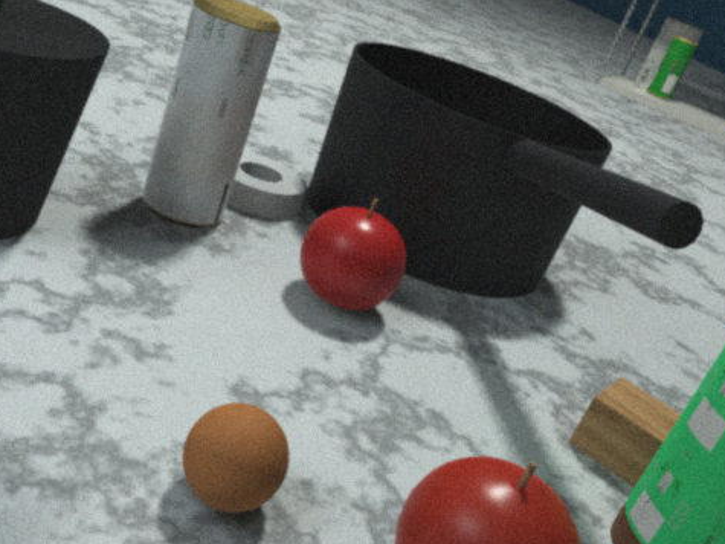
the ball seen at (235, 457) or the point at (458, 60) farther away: point at (458, 60)
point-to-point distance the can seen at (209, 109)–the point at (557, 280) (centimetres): 32.2
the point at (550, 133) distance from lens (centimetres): 67.8
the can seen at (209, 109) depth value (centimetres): 47.3
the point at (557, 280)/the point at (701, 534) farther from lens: point at (557, 280)
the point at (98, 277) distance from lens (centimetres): 42.2
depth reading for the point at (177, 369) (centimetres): 37.8
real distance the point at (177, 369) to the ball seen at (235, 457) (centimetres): 9.9
